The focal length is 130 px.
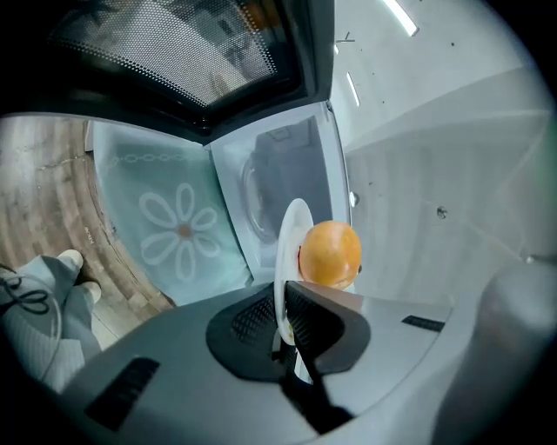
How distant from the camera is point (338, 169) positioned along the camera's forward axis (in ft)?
0.619

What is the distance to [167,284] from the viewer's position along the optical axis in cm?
13.6

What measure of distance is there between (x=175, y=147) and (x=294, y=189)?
382 mm

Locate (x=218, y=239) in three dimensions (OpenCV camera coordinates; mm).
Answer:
(-123, 38, 247)

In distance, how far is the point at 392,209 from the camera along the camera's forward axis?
3088 millimetres

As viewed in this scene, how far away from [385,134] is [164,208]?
8.239ft

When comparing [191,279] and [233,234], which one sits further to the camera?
[233,234]

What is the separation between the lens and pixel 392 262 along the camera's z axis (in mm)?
3315

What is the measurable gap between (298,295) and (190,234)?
19.0 centimetres

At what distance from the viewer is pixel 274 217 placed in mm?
428

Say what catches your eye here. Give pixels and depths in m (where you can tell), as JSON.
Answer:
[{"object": "plate", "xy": [290, 242]}, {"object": "bun", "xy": [329, 252], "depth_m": 0.124}]

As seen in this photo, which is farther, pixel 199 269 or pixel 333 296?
pixel 199 269

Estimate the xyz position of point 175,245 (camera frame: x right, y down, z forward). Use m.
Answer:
(-0.151, 0.036, 0.160)

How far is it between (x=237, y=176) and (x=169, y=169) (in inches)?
5.02

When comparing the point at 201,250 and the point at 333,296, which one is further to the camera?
the point at 201,250

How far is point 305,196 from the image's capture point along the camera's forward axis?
0.473 m

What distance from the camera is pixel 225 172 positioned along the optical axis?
23.7cm

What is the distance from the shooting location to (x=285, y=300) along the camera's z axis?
0.339 ft
